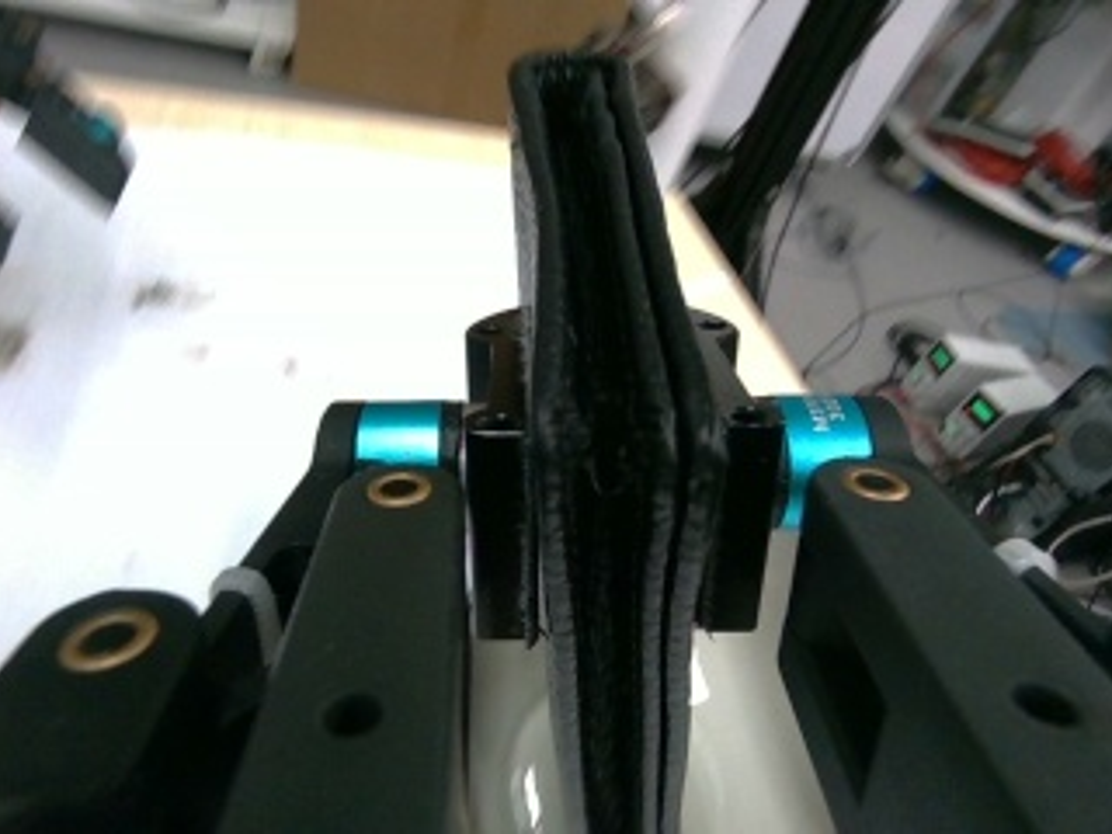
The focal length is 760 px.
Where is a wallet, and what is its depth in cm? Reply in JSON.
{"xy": [623, 432], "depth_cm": 7.6}
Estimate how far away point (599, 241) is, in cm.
9.0
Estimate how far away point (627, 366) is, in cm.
8.0
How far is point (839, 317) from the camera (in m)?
1.785
